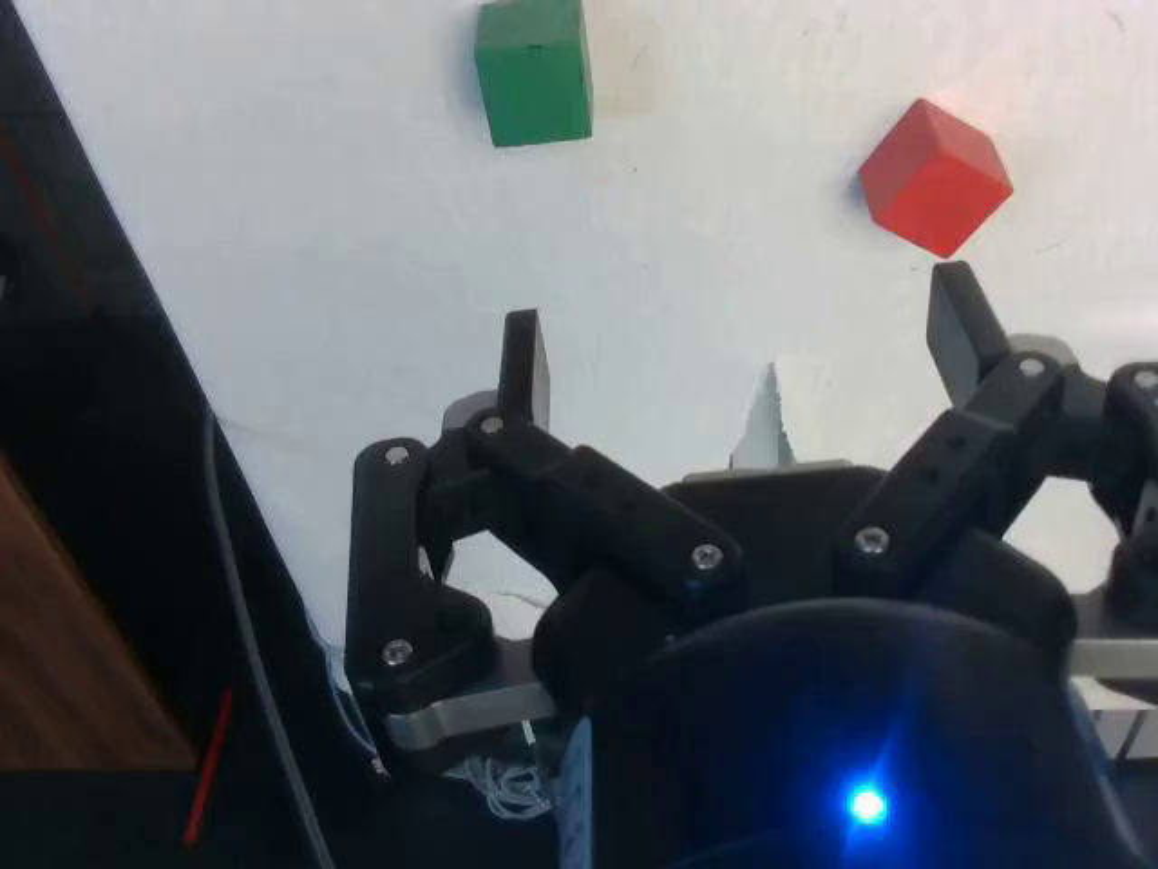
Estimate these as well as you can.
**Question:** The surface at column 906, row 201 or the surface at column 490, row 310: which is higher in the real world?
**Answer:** surface at column 906, row 201

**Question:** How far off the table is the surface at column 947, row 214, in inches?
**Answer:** 2.0

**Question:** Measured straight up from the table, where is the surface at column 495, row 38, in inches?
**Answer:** 1.7

